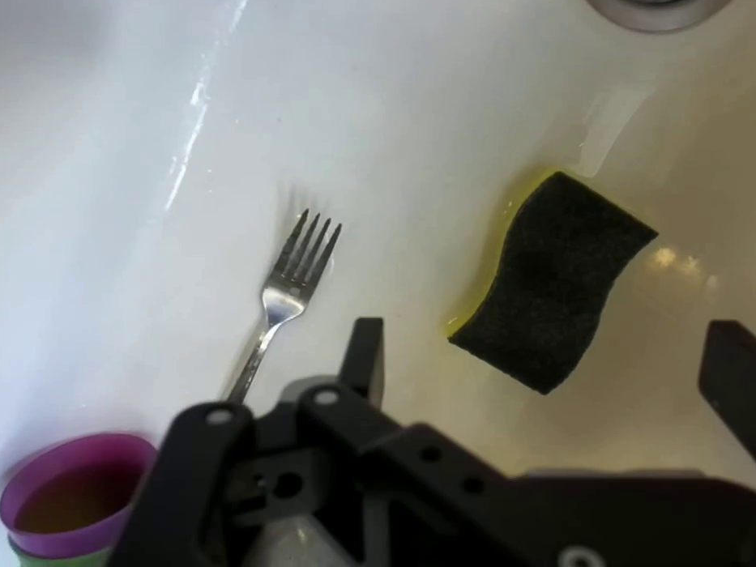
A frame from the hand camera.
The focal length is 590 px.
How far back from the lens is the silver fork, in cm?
34.3 cm

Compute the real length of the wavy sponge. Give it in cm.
11.5 cm

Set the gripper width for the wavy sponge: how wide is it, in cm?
7.0 cm

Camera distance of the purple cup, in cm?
34.0 cm

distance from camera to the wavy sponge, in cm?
33.6 cm

